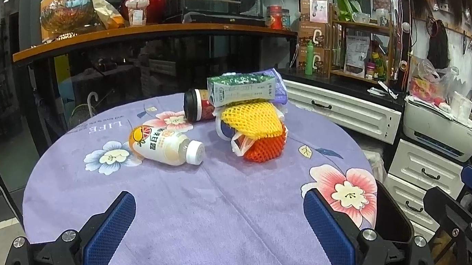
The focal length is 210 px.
[request] The purple flowered cloth — depth (centimeters)?
[reply] 20.2
[request] Determine whether the bottle at 163,145 is narrower than 13 cm.
[reply] yep
[request] the depth at the bottle at 163,145 (centimeters)?
[reply] 33.9
